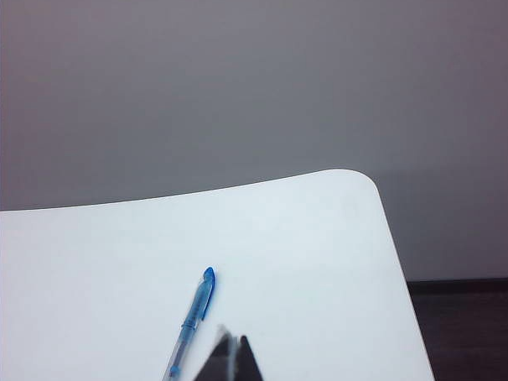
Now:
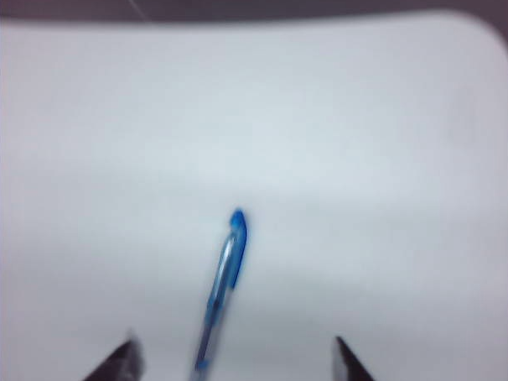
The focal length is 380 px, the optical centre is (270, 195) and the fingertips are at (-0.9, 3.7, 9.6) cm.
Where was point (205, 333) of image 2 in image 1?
[180, 347]
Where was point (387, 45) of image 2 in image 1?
[299, 187]
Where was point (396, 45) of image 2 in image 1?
[304, 186]
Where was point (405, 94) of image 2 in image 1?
[312, 204]
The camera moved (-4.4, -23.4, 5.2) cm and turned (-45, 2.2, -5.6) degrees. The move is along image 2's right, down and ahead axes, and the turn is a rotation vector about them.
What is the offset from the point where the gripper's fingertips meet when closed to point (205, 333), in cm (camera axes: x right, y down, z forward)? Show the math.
Match in image 1: (180, 347)
Lens distortion: small
Corrected for the turn = (180, 347) rotated by (45, -2.2, 5.6) degrees = (163, 21)
Parallax in y = 21 - 333 = -312 px
Pixels from centre = 21 - 195 = -174 px
Depth = (focal length * move down - pixels from centre * move ahead) / parallax = (380 * (-23.4) - (-174) * 5.2) / (-312) = (-8892 - (-904.8)) / (-312) = -7987.2 / (-312) = 25.6 cm
Right of the camera = (x - centre x) * depth / focal length = (205 - 270) * 25.6 / 380 = -4.4 cm
Down from the camera = (y - centre y) * depth / focal length = (333 - 195) * 25.6 / 380 = 9.3 cm
From the fingertips = (right, down, depth) - fingertips = (-4.4, 9.3, 25.6) - (-0.9, 3.7, 9.6) = (-3.5, 5.6, 16.0) cm
If I closed now, would that point be between the fingertips? no
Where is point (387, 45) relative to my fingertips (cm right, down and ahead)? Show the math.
Match in image 1: (299, 187)
Lens distortion: small
Corrected for the turn = (299, 187) rotated by (45, -2.2, 5.6) degrees = (314, -196)
Parallax in y = -196 - 45 = -241 px
Pixels from centre = -196 - 195 = -391 px
Depth = (focal length * move down - pixels from centre * move ahead) / parallax = (380 * (-23.4) - (-391) * 5.2) / (-241) = (-8892 - (-2033.2)) / (-241) = -6858.8 / (-241) = 28.5 cm
Right of the camera ≈ 8.7 cm
Down from the camera ≈ -11.1 cm
From the fingertips = (right, down, depth) - fingertips = (8.7, -11.1, 28.5) - (-0.9, 3.7, 9.6) = (9.6, -14.8, 18.9) cm
If I closed now, would that point be between the fingertips? no
